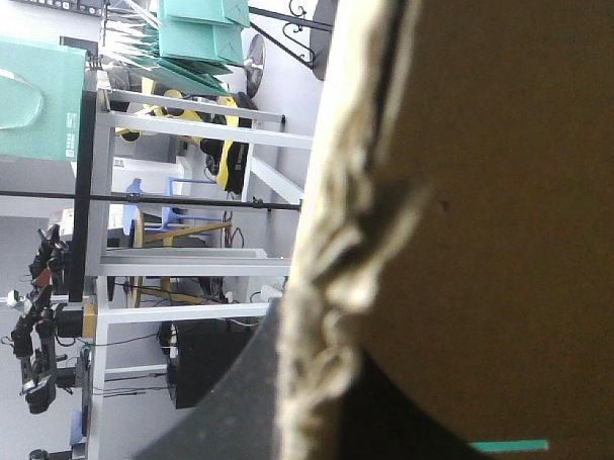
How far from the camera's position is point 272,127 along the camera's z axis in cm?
305.5

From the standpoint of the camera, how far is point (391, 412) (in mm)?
73

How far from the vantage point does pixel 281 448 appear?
0.06 m

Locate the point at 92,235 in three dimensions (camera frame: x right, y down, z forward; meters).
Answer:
(-0.821, 0.018, 1.926)

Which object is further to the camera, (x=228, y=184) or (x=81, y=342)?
(x=228, y=184)

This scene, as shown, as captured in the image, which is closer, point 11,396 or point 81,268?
point 81,268

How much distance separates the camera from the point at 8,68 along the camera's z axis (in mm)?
1842

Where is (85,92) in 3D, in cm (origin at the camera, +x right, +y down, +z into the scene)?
(-74.1, -46.2, 165.9)

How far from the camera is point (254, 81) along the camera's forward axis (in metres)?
3.44

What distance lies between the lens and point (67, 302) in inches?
80.51

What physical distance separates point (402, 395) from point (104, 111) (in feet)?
6.22

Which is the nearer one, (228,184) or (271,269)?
(271,269)

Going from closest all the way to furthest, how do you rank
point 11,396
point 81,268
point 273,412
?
point 273,412, point 81,268, point 11,396

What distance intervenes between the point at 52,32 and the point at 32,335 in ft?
12.47

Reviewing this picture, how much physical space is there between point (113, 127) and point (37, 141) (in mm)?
391

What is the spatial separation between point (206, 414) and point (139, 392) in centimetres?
288.5

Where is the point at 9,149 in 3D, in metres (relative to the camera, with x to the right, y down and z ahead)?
(-1.161, -0.318, 1.952)

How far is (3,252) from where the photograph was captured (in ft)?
13.24

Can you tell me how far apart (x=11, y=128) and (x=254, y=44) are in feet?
6.45

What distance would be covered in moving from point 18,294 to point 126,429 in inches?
43.36

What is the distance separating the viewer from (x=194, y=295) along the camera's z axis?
3874 millimetres

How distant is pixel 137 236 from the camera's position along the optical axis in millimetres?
3652

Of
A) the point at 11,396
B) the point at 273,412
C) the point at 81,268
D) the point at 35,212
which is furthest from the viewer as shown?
the point at 35,212
